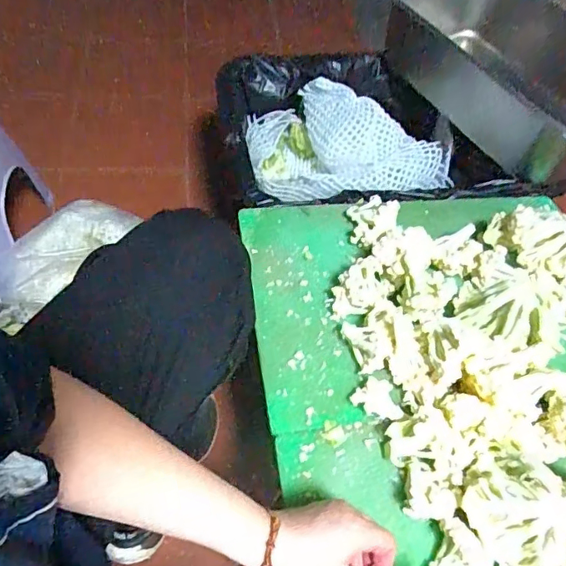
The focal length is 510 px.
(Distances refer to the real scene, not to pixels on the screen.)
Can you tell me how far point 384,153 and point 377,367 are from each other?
1.578 ft

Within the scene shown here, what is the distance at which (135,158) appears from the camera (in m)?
1.193

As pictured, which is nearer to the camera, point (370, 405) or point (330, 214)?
point (370, 405)

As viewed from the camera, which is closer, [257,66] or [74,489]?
[74,489]

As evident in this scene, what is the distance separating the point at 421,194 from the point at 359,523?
582 mm

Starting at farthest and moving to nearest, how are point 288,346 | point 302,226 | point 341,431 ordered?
point 302,226 → point 288,346 → point 341,431

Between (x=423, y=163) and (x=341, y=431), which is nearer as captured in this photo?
(x=341, y=431)

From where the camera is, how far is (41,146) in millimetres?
1063

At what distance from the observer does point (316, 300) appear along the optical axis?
704 millimetres

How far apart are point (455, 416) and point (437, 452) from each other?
0.153 ft

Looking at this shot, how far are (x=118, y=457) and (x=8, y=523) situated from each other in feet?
0.545

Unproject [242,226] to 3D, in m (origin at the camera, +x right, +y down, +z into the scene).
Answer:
(-0.062, -0.086, 0.780)

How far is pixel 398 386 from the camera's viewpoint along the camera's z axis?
2.096 ft

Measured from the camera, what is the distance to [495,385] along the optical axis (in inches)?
22.63

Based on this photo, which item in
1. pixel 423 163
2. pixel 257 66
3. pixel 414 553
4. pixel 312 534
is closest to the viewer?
pixel 312 534

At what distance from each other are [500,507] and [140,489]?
347 millimetres

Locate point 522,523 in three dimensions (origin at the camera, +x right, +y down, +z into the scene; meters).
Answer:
(0.233, 0.234, 0.496)

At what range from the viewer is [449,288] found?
0.648 m

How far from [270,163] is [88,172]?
1.563ft

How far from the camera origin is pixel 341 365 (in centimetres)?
64.9

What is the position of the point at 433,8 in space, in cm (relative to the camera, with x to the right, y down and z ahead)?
(38.1, -69.3, 128.7)

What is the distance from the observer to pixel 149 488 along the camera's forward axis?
1.343 ft

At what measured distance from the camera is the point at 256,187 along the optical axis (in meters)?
0.865
